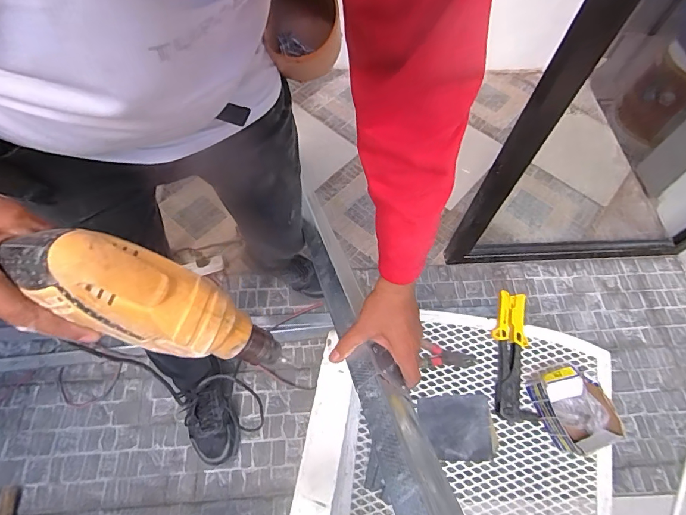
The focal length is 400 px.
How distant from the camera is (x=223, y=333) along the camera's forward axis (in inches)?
12.20

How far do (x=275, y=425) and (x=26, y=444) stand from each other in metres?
0.619

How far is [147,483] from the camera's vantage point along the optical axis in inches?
38.41

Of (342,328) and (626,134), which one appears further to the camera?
(626,134)

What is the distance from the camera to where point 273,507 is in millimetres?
970

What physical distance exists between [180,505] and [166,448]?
5.28 inches

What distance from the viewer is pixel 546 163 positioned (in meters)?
1.748

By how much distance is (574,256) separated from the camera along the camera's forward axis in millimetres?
1397

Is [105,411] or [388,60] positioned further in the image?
[105,411]

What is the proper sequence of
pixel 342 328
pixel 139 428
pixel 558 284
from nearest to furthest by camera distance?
pixel 342 328 < pixel 139 428 < pixel 558 284

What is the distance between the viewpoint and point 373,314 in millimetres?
468

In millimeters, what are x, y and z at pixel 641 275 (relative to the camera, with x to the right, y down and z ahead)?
(1034, 63, 1392)

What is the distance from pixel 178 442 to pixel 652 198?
1826 millimetres

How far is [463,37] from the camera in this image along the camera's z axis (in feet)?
1.008

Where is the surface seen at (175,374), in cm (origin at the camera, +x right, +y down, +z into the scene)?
(-39.3, 27.3, 94.0)

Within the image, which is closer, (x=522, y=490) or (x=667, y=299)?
(x=522, y=490)

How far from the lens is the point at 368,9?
26.9cm

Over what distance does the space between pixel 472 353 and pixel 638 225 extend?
43.05 inches

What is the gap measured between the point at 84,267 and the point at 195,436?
0.852 metres

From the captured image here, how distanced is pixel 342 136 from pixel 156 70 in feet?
4.612

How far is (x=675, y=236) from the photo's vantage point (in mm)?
1431

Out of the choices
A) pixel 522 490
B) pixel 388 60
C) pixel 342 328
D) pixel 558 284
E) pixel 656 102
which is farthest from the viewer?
pixel 656 102

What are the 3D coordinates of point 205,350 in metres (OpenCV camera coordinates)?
(-0.106, 0.071, 0.308)
